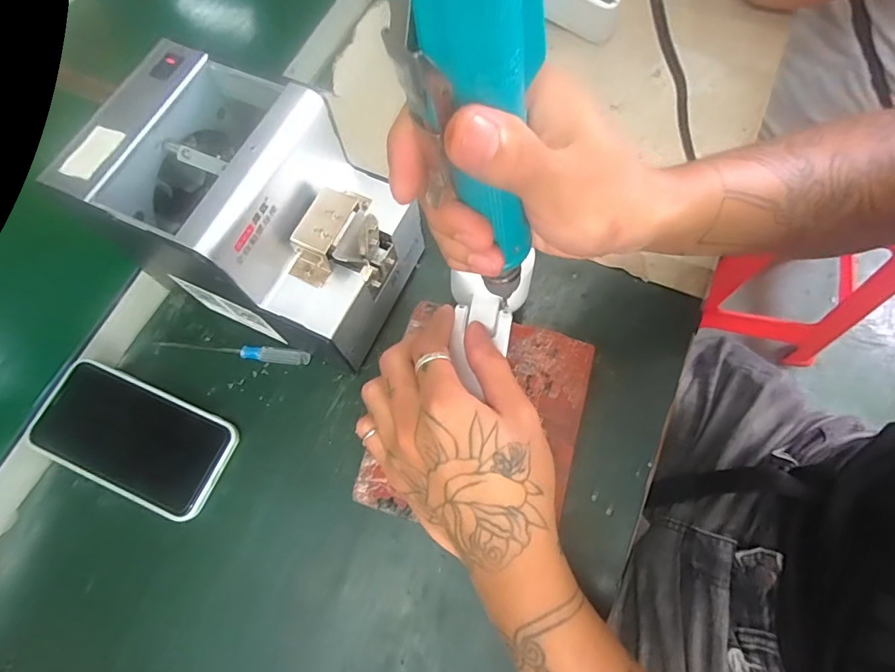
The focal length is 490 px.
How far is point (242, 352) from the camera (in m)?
0.39
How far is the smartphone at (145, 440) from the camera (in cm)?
36.1
